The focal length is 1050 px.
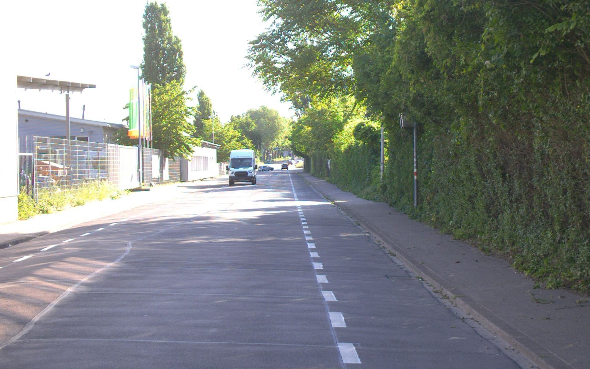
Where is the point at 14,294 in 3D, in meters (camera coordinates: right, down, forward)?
(-3.14, 1.28, 11.89)

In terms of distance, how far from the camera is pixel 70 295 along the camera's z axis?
450 inches

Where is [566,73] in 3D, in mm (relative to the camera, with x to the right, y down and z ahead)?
(3113, -1210, 11982)

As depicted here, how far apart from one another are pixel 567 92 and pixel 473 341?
396cm

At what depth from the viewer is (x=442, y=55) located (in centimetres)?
1638

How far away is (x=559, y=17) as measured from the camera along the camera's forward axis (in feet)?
35.7

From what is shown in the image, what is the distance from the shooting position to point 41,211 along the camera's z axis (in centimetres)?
3257

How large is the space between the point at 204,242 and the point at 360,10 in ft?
44.4

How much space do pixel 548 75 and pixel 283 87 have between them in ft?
75.2

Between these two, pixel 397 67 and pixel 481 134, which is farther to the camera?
pixel 397 67

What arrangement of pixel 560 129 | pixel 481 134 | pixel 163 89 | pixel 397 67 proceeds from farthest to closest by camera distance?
pixel 163 89 → pixel 397 67 → pixel 481 134 → pixel 560 129

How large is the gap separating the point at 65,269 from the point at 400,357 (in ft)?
24.3

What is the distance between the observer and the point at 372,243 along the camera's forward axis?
19845mm

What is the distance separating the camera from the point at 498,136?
1728cm

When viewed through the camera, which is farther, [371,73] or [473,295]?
[371,73]

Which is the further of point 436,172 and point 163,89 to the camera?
point 163,89

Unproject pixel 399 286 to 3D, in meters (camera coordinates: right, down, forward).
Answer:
(1.33, 1.30, 13.13)

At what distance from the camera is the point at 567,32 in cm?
1097

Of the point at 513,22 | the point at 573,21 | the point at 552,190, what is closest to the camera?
the point at 573,21

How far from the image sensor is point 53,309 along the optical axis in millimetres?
10760

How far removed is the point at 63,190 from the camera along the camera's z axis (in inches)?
1545

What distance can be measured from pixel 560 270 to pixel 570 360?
550 centimetres

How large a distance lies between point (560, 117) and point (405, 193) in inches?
864
